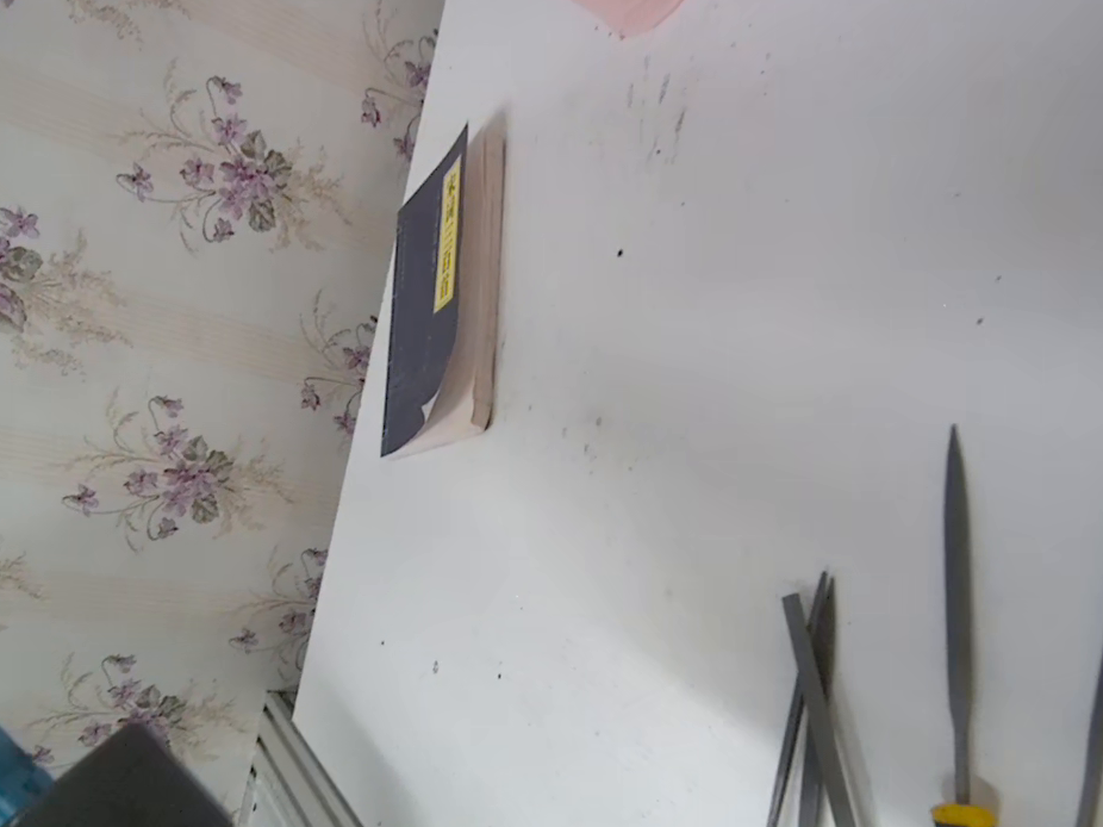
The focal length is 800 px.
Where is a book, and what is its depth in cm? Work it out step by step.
Position in the image: (450, 217)
Endpoints: (435, 445), (455, 140)
Size in the image = sqrt((455 - 435)^2 + (445 - 140)^2) = 306 px
Actual size: about 19.1 cm
Depth = focal length * actual size / size in the image = 800 * 19.1 / 306 = 49.9 cm
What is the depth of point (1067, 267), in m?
0.251
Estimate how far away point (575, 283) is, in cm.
44.7
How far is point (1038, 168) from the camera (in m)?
0.261
